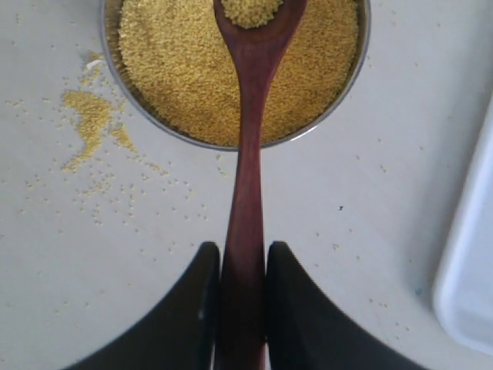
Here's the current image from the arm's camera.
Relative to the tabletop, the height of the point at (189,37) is 46mm.
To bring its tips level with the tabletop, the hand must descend 145mm.
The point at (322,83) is 53mm above the tabletop.
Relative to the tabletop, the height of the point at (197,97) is 51mm.
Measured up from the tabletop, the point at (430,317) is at 0mm.
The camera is 265mm above the tabletop.
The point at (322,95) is 53mm above the tabletop.
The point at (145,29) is 52mm above the tabletop.
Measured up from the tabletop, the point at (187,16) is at 47mm.
